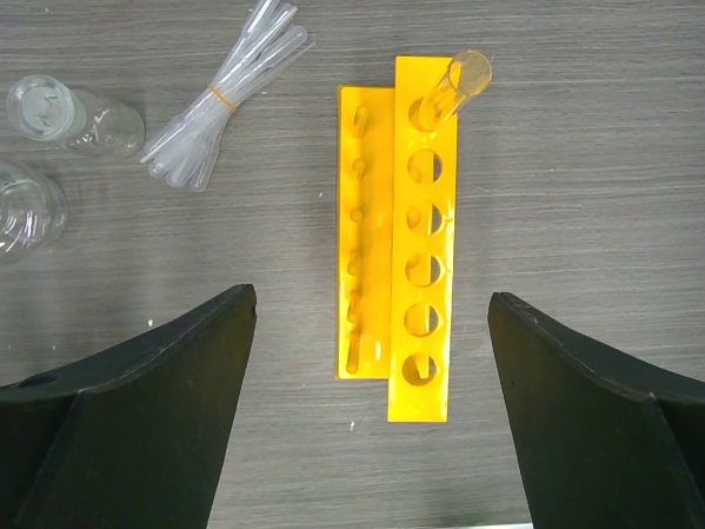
Query: Which direction and how far sideways to align the fingertips with the glassware located at (87,123)? (in centimetres) Use a full sentence.
Result: The left-right offset of the glassware located at (87,123) with respect to the end effector is 18.4 centimetres to the left.
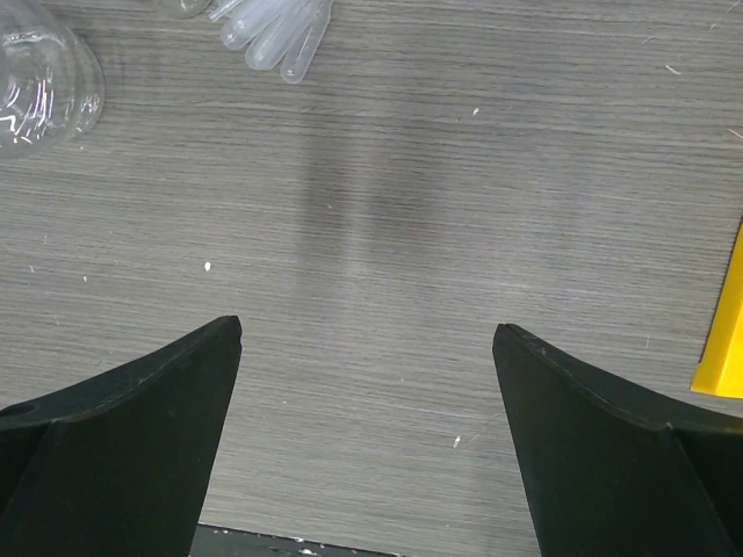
Query: Which direction and how far sideways to align the fingertips with the glassware located at (52,89)? (in centimetres) Use a full sentence.
Result: The left-right offset of the glassware located at (52,89) with respect to the end effector is 14.7 centimetres to the left.
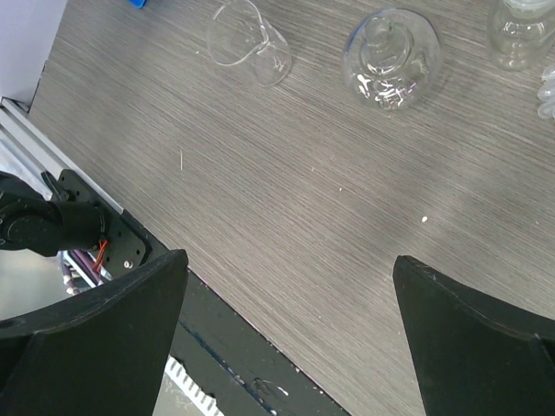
Query: Which direction and how far sideways to align the fingertips with the glassware located at (242,40)? (in centimetres) Use a full sentence.
Result: The left-right offset of the glassware located at (242,40) with respect to the end effector is 4.9 centimetres to the left.
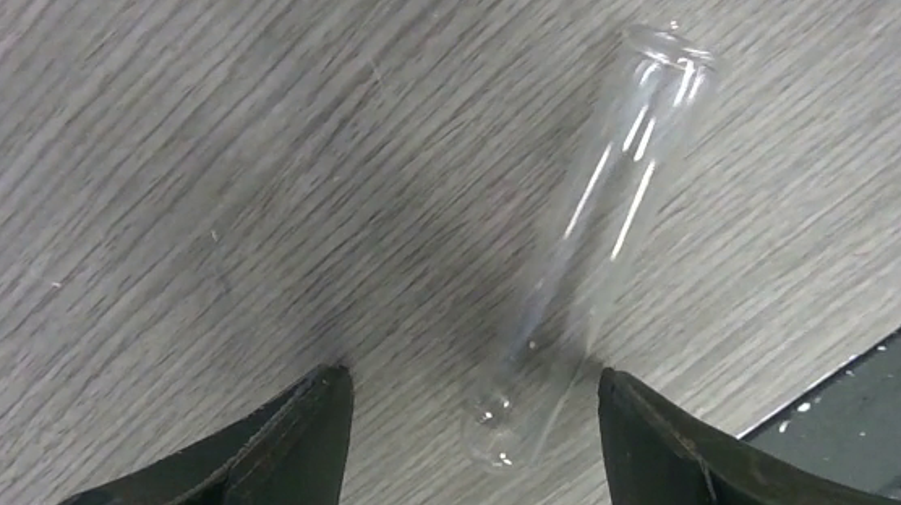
Query: Which direction and how far sideways to align the fingertips with the tube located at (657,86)? (in centimetres) Use a full sentence.
Result: The left-right offset of the tube with respect to the end effector is 3.9 centimetres to the right.
